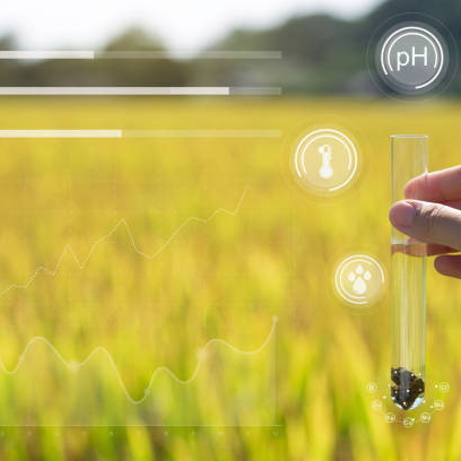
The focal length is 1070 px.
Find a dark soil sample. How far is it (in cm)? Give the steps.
Position in the image: (406, 388)
Endpoints: (401, 366), (408, 408)
Size in pixels = √((408 − 401)² + (408 − 366)²) = 43 px
True size ≈ 2.4 cm
Distance = focal length × true size / size in pixels = 1070 × 2.4 / 43 = 59.7 cm
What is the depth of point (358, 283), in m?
0.693
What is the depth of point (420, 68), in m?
0.665
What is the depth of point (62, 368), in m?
0.734
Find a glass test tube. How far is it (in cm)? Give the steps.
Position in the image: (407, 279)
Endpoints: (407, 135), (407, 408)
Size in pixels = 408 − 135 = 273 px
True size ≈ 15.3 cm
Distance = focal length × true size / size in pixels = 1070 × 15.3 / 273 = 60.0 cm
